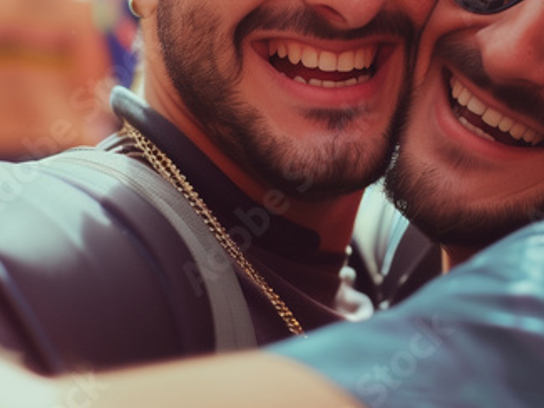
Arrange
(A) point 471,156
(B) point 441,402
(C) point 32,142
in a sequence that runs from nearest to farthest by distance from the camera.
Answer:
1. (B) point 441,402
2. (A) point 471,156
3. (C) point 32,142

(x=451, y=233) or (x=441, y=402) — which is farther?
(x=451, y=233)

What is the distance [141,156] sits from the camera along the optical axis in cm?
208

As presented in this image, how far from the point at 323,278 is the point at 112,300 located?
2.23 ft

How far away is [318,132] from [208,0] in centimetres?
32

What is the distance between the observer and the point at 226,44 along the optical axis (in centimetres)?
217

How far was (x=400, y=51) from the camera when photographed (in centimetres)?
224

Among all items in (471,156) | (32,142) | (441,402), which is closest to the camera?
(441,402)

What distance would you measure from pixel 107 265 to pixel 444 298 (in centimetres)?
49

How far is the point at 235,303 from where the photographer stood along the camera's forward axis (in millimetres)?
1665

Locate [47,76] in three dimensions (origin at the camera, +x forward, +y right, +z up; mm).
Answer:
(5790, -1045, 609)

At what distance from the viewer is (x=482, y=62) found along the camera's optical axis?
2.07 metres

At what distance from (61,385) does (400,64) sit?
3.75 feet

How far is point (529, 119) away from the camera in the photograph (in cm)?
206

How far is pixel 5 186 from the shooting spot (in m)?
1.66

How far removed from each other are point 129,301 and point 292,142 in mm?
632

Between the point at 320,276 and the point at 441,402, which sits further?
the point at 320,276

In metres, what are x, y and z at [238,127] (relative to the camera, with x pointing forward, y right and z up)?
(2.16, -0.06, 0.14)

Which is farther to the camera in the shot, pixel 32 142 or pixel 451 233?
pixel 32 142

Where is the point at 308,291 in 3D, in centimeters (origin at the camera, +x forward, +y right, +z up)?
(216, 7, -16)

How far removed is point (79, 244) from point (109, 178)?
0.69ft

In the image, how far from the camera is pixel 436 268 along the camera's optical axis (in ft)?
8.49

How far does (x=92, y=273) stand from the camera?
1573 mm
